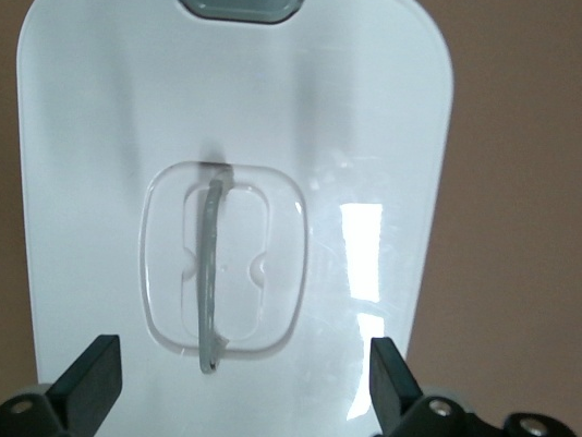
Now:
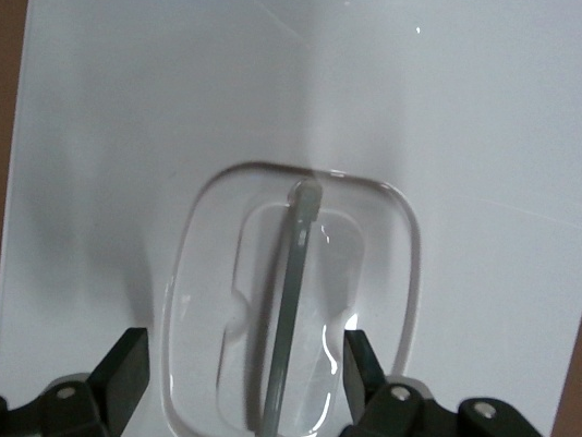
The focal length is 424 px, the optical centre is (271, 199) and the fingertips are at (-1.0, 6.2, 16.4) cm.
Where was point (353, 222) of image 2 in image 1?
[259, 196]
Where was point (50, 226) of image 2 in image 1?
[55, 216]
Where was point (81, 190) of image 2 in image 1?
[72, 190]
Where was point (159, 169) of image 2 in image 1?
[123, 171]
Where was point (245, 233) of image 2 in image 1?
[187, 209]
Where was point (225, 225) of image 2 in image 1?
[173, 205]
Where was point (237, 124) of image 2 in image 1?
[172, 136]
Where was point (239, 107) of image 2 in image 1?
[172, 124]
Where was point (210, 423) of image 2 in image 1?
[180, 334]
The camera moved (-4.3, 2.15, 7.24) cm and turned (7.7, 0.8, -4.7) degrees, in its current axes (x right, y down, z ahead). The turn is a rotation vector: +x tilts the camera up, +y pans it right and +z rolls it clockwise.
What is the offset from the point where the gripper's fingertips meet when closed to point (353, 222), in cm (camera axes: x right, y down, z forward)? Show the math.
Match in image 1: (259, 196)
Lens distortion: small
Corrected for the turn = (259, 196) rotated by (-7.7, -0.8, 4.7) degrees = (251, 252)
Parallax in x = 251 - 353 = -102 px
Pixels from centre = 251 - 271 = -20 px
Depth = (focal length * move right - pixels from centre * move ahead) / parallax = (424 * (-4.3) - (-20) * 7.24) / (-102) = (-1823.2 - (-144.8)) / (-102) = -1678.4 / (-102) = 16.5 cm
Right of the camera = (x - centre x) * depth / focal length = (353 - 271) * 16.5 / 424 = 3.2 cm
Down from the camera = (y - centre y) * depth / focal length = (222 - 199) * 16.5 / 424 = 0.9 cm
Offset = (right, down, depth) - fingertips = (3.2, 0.9, 16.5) - (-1.0, 6.2, 16.4) = (4.2, -5.3, 0.1) cm
Would closing now pinch that exact spot? no
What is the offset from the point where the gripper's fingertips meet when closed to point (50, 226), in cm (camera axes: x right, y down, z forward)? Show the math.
Match in image 1: (55, 216)
Lens distortion: small
Corrected for the turn = (55, 216) rotated by (-7.7, -0.8, 4.7) degrees = (42, 256)
Parallax in y = 256 - 226 = 30 px
Pixels from centre = 256 - 199 = 57 px
Depth = (focal length * move down - pixels from centre * move ahead) / parallax = (424 * 2.15 - 57 * 7.24) / 30 = (911.6 - 412.68) / 30 = 498.92 / 30 = 16.6 cm
Right of the camera = (x - centre x) * depth / focal length = (50 - 271) * 16.6 / 424 = -8.7 cm
Down from the camera = (y - centre y) * depth / focal length = (226 - 199) * 16.6 / 424 = 1.1 cm
Offset = (right, down, depth) - fingertips = (-8.7, 1.1, 16.6) - (-1.0, 6.2, 16.4) = (-7.7, -5.1, 0.2) cm
Would closing now pinch that exact spot? no
